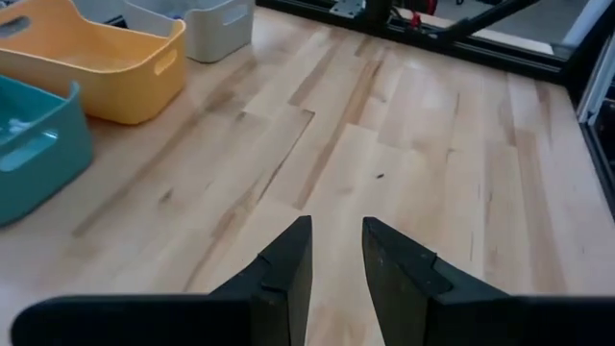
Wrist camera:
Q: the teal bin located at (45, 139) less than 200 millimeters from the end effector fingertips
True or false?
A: false
